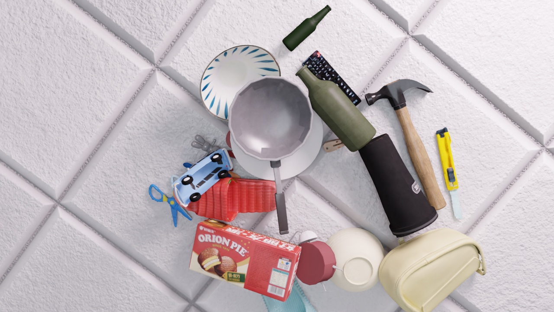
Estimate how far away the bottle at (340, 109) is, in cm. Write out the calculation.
Endpoints: (300, 68), (366, 144)
Physical size ≈ 21.3 cm
Apparent size = √((366 − 300)² + (144 − 68)²) = 101 px
Focal length ≈ 400 px
Depth = focal length × physical size ÷ apparent size = 400 × 21.3 ÷ 101 = 84.4 cm
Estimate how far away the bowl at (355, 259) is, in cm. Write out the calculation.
Endpoints: (355, 227), (355, 291)
Physical size ≈ 14.6 cm
Apparent size = 291 − 227 = 64 px
Depth = focal length × physical size ÷ apparent size = 400 × 14.6 ÷ 64 = 91.2 cm
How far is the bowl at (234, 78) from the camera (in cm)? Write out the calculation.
Endpoints: (204, 104), (268, 51)
Physical size ≈ 17.7 cm
Apparent size = √((268 − 204)² + (104 − 51)²) = 83 px
Depth = focal length × physical size ÷ apparent size = 400 × 17.7 ÷ 83 = 85.3 cm
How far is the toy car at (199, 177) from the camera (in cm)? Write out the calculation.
Endpoints: (175, 198), (229, 155)
Physical size ≈ 14.6 cm
Apparent size = √((229 − 175)² + (198 − 155)²) = 69 px
Depth = focal length × physical size ÷ apparent size = 400 × 14.6 ÷ 69 = 84.6 cm
